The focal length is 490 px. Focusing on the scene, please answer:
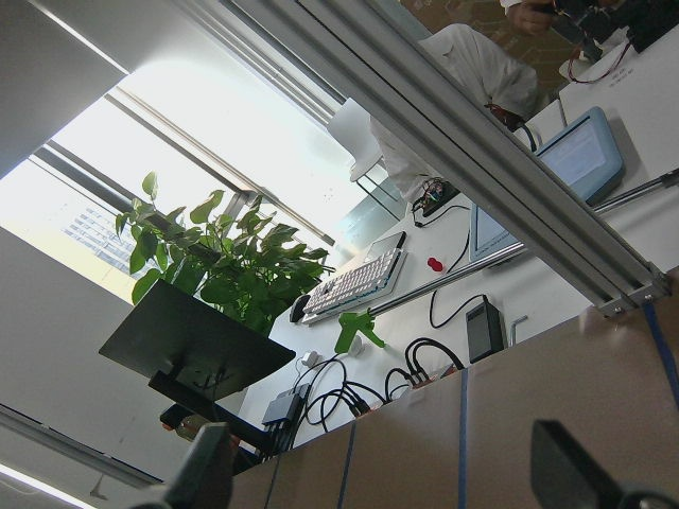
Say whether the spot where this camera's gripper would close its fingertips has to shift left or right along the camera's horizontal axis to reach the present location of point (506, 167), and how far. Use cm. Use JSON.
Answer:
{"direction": "right", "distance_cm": 12.9}

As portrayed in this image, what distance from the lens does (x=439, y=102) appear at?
395 millimetres

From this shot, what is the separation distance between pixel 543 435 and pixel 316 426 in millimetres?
986

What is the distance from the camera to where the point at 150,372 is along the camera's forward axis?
1.214 meters

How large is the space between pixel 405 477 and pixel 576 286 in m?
0.327

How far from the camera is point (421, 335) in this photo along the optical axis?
947 mm

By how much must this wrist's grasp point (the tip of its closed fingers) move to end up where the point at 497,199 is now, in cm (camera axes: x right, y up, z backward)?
(12.8, 10.7, -28.3)

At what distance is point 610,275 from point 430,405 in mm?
307

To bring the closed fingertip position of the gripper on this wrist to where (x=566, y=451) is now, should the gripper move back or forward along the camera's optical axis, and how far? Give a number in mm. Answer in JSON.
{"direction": "back", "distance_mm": 36}

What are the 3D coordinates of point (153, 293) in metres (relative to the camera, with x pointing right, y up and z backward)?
(-0.367, -0.075, -0.962)

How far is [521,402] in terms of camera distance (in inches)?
21.73

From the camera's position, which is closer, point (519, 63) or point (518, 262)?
point (518, 262)

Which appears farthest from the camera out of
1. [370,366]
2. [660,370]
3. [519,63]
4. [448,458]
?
[519,63]

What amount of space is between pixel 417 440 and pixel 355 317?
0.361 m

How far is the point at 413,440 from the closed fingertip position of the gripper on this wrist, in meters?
0.544

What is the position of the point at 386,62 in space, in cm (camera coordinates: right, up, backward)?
(3.5, 14.9, -38.1)

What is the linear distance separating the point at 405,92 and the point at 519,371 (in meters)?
0.363

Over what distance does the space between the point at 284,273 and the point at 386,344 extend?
6.965ft

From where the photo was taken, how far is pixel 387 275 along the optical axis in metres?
1.164

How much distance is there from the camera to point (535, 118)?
109.1 centimetres

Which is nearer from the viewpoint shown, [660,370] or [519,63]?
[660,370]

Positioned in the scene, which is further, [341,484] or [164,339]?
[164,339]

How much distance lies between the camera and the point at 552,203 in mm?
435

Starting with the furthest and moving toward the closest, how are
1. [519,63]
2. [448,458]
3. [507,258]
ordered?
1. [519,63]
2. [507,258]
3. [448,458]

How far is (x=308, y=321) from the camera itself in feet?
4.860

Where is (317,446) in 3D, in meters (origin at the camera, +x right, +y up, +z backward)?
(-0.042, -0.335, -0.859)

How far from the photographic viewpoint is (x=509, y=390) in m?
0.574
